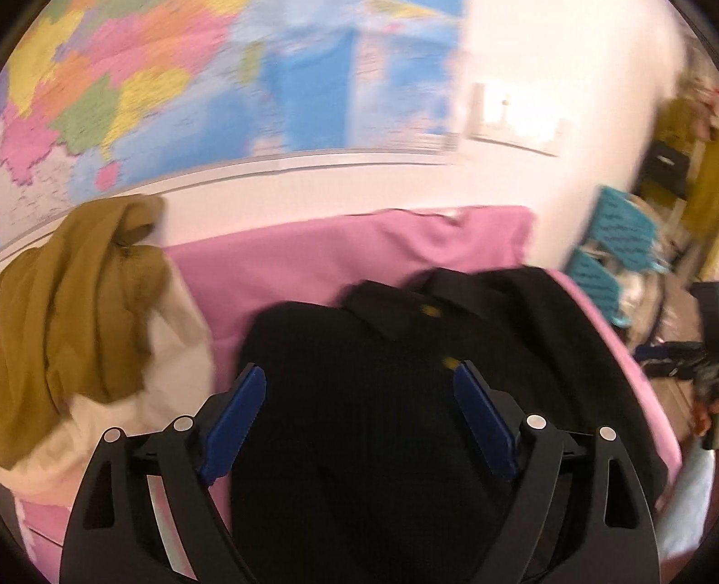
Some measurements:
The range from the camera to pixel (x=240, y=97) is 20.6 cm.
A straight line from pixel (x=533, y=226) to pixel (x=364, y=109) would be 43.4 cm long.
Comparing pixel (x=158, y=106) with pixel (x=531, y=343), the object at greater depth is pixel (x=531, y=343).
